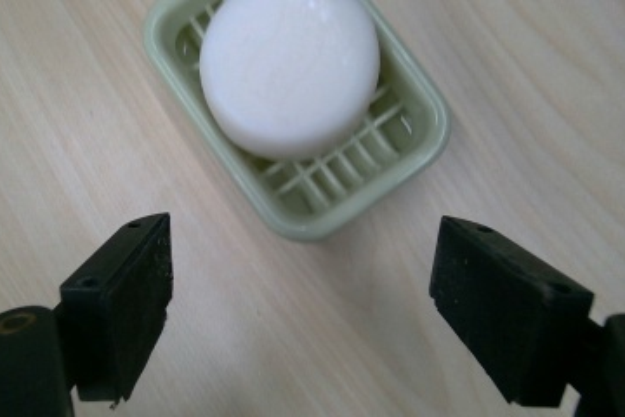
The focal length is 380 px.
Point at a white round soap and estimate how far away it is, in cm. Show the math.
Location: (289, 61)
Edge pixels: (202, 79), (375, 79)
Size in pixels = 375 − 202 = 173 px
Real size ≈ 6.1 cm
Depth = focal length × real size ÷ size in pixels = 380 × 6.1 ÷ 173 = 13.4 cm
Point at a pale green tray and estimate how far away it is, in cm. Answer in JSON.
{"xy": [308, 195], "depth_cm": 16.7}
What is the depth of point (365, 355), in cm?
17.5
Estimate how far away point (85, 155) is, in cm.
19.0
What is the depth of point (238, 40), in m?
0.133
